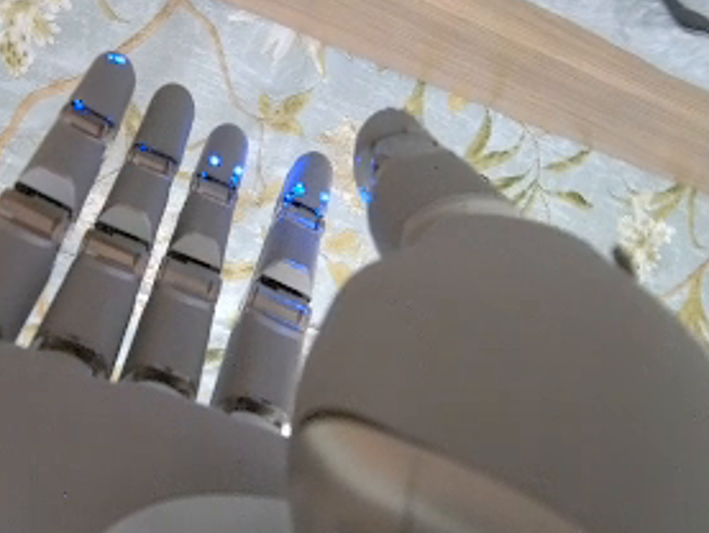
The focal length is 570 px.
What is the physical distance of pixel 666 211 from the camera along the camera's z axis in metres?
0.741

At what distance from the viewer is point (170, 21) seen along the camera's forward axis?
18.48 inches

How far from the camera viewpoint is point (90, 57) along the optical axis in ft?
1.459

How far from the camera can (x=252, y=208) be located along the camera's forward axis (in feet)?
1.744

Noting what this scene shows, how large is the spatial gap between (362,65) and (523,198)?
8.71 inches

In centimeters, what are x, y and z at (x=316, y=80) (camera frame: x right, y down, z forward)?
(-3.9, -16.1, 53.7)

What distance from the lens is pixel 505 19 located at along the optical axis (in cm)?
38.2

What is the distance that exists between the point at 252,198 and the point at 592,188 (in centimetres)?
37.5

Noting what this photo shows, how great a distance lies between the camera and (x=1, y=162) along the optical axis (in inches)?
16.86

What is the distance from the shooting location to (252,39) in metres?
0.503

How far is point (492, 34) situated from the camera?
0.415 meters

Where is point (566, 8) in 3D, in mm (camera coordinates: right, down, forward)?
(81, -96, 258)

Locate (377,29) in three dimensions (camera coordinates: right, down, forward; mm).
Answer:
(14, -171, 459)

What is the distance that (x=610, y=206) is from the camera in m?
0.707
